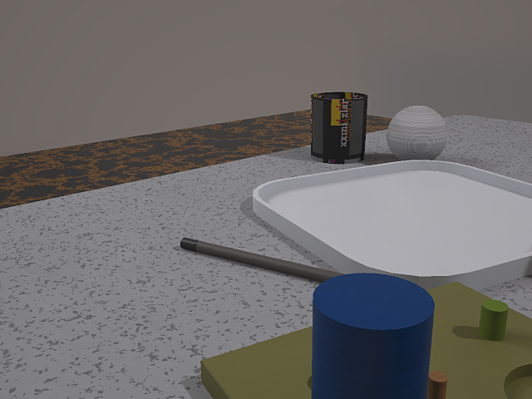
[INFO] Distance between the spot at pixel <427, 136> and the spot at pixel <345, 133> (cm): 8
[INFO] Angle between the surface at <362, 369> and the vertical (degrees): 0
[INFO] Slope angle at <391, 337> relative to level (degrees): 90
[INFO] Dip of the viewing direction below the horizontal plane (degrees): 18
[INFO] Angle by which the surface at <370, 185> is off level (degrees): 0
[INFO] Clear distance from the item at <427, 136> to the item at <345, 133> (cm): 2
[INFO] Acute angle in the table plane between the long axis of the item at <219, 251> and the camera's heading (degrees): 59
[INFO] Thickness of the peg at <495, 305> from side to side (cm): 1
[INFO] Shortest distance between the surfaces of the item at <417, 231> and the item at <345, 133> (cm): 5
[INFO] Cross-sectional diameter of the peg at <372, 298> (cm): 3
